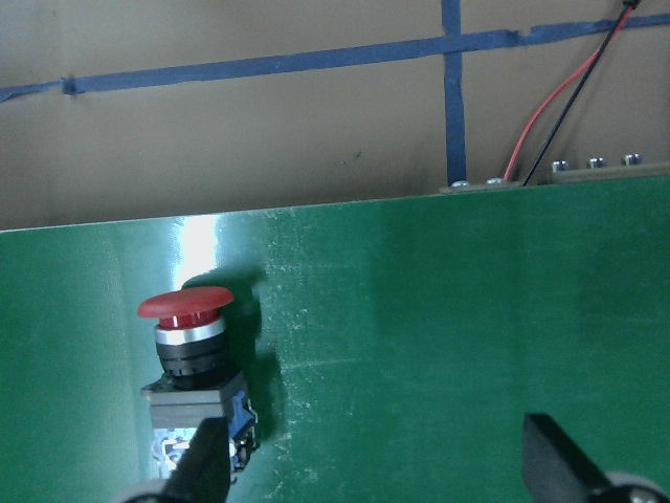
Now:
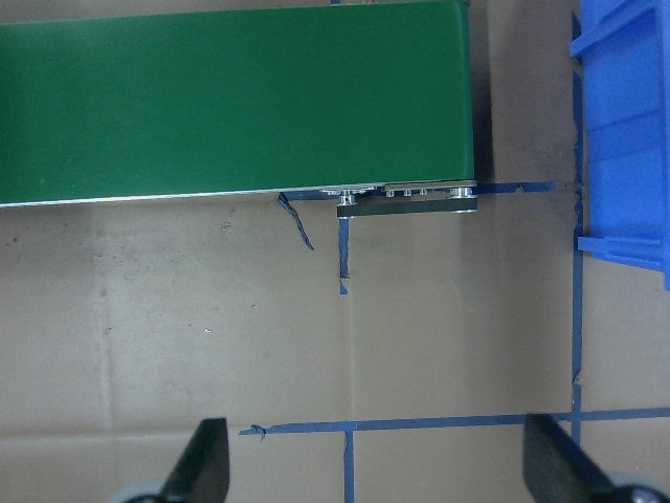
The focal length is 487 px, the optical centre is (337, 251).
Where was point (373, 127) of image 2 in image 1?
hidden
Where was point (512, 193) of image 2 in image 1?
out of view
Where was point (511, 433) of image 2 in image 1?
out of view
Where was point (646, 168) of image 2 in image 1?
out of view
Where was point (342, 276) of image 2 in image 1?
out of view
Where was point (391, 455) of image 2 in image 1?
out of view
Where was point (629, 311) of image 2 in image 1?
out of view
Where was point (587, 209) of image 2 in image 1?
out of view
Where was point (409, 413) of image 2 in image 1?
out of view
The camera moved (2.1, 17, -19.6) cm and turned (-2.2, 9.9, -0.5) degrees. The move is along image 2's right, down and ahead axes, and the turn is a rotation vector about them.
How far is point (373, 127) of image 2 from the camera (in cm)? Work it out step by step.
In image 1: hidden, so can't triangulate
Estimated depth ≈ 41.5 cm
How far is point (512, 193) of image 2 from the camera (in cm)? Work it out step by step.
In image 1: out of view, so can't triangulate
Estimated depth ≈ 49.2 cm
